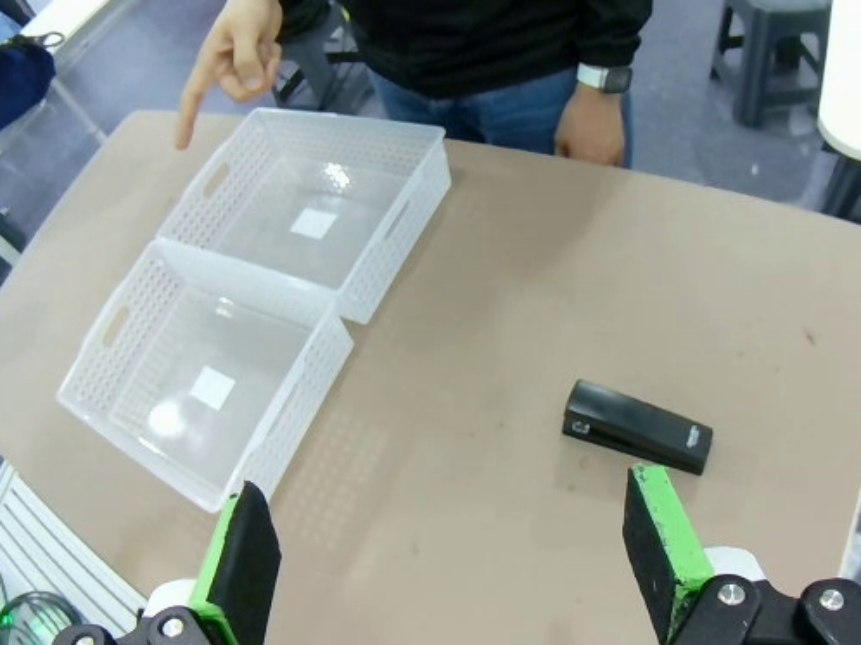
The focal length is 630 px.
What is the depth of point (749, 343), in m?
0.516
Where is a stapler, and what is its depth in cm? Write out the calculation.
Location: (638, 426)
Opposite edges: (565, 405), (708, 452)
Apparent size = sqrt((708 - 565)^2 + (452 - 405)^2) = 151 px
Actual size: about 11.3 cm
Distance from the camera = focal length * actual size / apparent size = 630 * 11.3 / 151 = 47.1 cm
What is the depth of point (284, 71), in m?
2.149
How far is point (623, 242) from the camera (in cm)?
59.1
